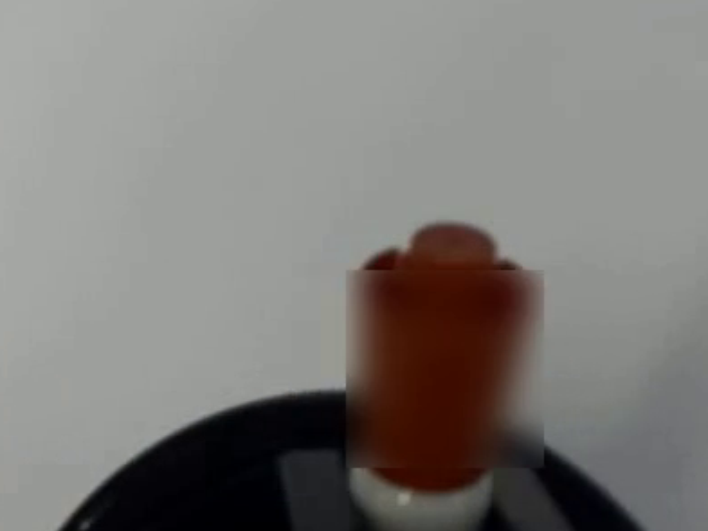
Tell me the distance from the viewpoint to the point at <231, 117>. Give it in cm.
30.5 cm.
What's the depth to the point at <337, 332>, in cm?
28.9 cm.
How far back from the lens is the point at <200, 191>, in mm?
298 mm.
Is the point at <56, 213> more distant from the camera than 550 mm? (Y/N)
N.
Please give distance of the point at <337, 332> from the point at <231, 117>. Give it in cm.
5.6 cm.
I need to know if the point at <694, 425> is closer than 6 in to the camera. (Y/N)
N.
